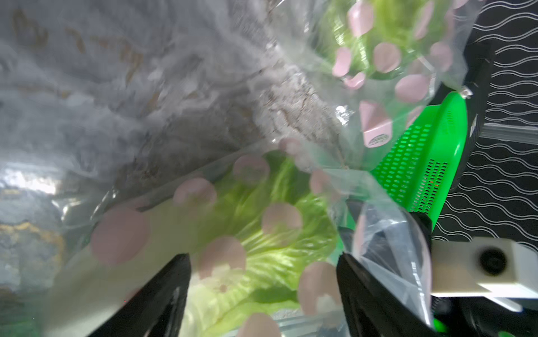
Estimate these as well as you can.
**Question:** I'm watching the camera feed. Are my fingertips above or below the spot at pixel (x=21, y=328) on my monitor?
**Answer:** Above.

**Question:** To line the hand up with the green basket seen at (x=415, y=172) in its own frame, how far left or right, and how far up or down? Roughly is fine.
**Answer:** 225 mm to the right / 55 mm down.

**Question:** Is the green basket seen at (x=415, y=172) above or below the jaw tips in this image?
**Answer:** Above.

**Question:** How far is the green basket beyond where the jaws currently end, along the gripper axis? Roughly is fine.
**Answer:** Approx. 179 mm.

